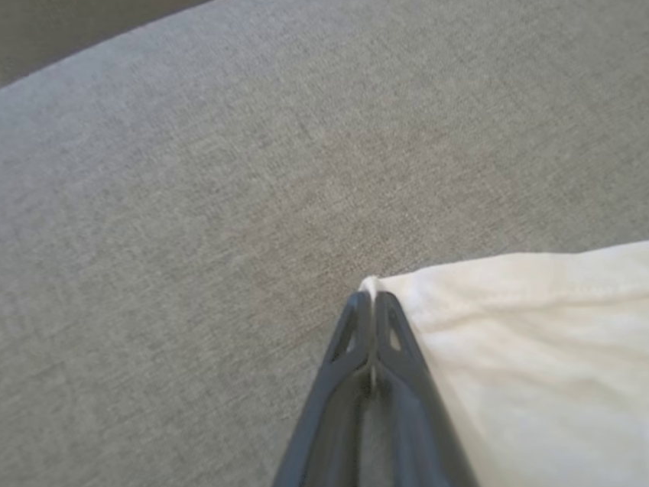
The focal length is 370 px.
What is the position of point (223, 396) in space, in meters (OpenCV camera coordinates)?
(-0.022, 0.034, 0.083)

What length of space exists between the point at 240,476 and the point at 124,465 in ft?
0.082

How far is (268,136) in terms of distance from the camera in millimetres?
108

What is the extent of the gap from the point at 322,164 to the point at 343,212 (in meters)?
0.015

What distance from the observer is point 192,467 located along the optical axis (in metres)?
0.078

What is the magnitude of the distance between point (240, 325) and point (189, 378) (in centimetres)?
1.6

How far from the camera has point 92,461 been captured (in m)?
0.081

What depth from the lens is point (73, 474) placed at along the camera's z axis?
0.080 meters

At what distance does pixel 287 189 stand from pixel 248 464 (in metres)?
0.066

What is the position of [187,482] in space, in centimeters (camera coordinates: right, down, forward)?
(-2.9, 5.0, 7.7)

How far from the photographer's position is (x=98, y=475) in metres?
0.080

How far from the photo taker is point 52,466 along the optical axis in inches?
3.19

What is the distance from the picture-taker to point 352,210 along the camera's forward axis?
3.90 inches

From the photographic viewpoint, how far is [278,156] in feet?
0.347

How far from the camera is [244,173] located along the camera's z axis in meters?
0.105

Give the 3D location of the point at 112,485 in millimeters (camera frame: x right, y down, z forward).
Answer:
(-44, 51, 79)
